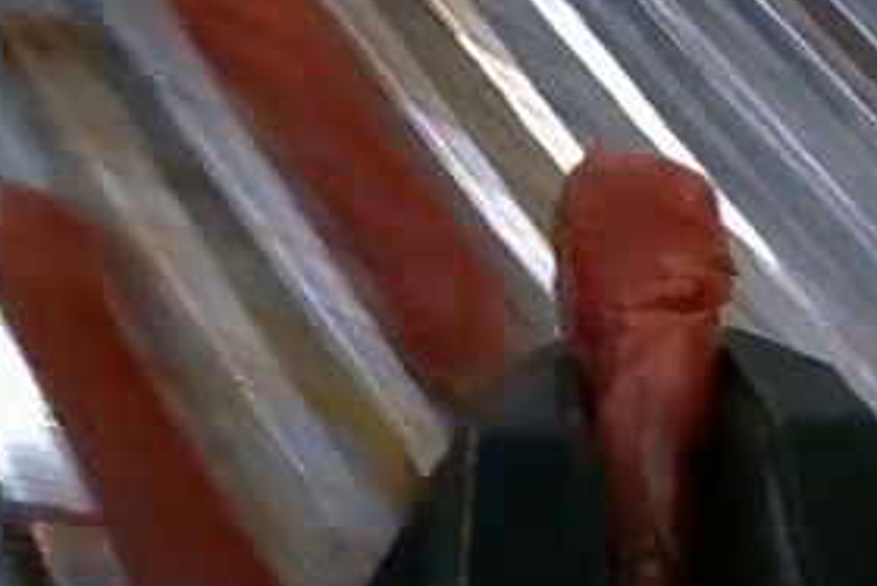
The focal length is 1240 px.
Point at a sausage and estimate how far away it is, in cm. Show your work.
Location: (161, 493)
Edges: (100, 524), (205, 468)
Apparent span = √((205 - 100)² + (524 - 468)²) = 119 px
Physical span ≈ 1.2 cm
Depth = focal length × physical span / apparent span = 1240 × 1.2 / 119 = 12.5 cm
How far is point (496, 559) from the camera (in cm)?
6.5
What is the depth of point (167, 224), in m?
0.151
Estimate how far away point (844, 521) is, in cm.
6.7
